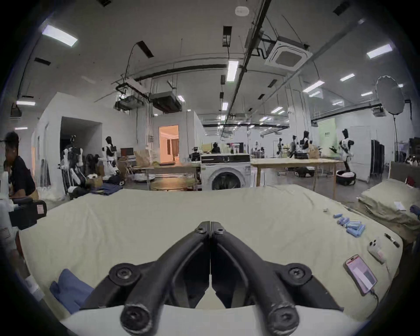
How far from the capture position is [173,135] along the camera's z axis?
6.869 m

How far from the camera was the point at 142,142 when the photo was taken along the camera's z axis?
5.575 metres

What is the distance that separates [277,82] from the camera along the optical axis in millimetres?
5673

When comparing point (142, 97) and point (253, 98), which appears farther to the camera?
point (253, 98)

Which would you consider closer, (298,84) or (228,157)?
(228,157)

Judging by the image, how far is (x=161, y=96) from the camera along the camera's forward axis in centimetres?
450.3

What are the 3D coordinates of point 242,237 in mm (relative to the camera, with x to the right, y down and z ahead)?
(119, 255, 399)

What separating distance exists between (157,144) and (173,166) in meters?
5.387

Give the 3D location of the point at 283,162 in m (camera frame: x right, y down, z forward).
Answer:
(0.896, -0.060, 1.339)

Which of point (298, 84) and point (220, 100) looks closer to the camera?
point (298, 84)

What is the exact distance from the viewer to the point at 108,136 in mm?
2887

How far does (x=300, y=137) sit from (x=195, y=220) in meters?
6.733

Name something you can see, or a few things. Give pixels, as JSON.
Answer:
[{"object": "pillow", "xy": [391, 200]}, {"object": "phone", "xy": [361, 276]}, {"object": "shirt", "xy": [68, 288]}]

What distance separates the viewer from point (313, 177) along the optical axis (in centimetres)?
324.3

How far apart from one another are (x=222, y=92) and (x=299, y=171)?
280.34 inches

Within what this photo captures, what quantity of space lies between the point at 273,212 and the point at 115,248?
0.716 metres

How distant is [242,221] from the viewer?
1.685 ft

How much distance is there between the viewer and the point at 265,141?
7069mm
